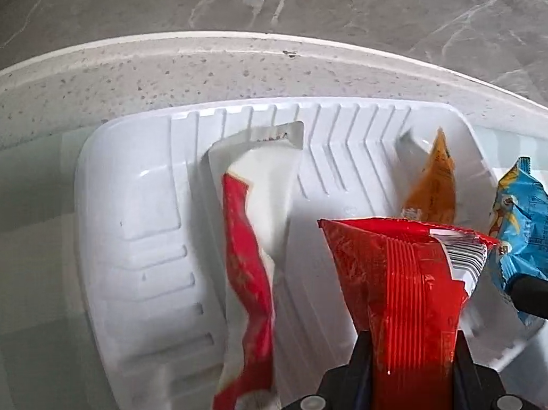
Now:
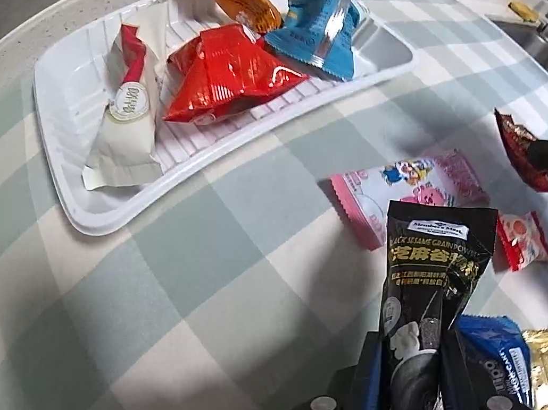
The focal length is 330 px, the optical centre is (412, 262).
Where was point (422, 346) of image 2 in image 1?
moved
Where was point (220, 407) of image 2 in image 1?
out of view
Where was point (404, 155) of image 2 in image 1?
out of view
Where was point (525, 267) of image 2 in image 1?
out of view
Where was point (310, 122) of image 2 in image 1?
hidden
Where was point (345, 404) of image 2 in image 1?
on the gripper
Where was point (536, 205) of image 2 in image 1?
out of view
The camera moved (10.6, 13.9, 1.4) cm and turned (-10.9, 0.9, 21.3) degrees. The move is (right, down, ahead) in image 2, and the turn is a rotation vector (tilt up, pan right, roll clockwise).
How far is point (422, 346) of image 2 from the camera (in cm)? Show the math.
In image 1: it moved, so can't triangulate
Estimated depth ≈ 10.4 cm
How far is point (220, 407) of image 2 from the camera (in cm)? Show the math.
In image 1: out of view, so can't triangulate
Estimated depth ≈ 12.6 cm
